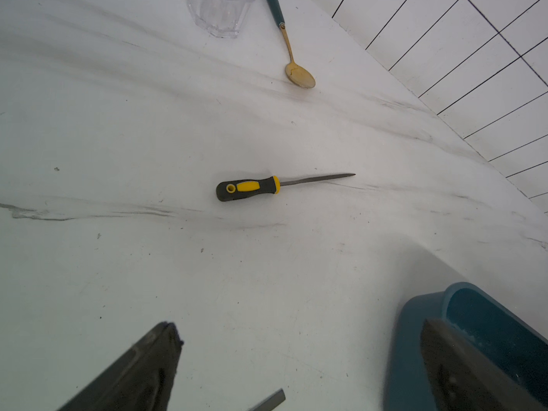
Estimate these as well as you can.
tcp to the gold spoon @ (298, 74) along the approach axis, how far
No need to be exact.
29 cm forward.
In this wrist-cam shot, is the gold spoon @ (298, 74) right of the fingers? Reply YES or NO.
YES
